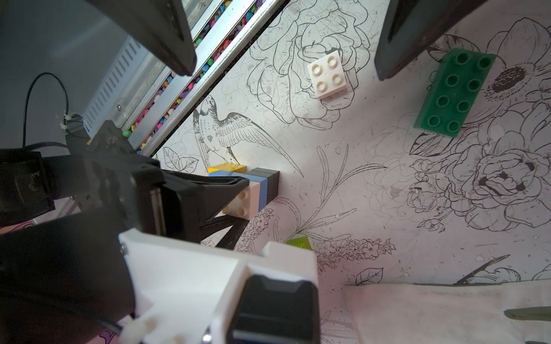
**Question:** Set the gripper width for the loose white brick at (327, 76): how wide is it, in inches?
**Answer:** 1.2in

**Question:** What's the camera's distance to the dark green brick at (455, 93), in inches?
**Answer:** 6.4in

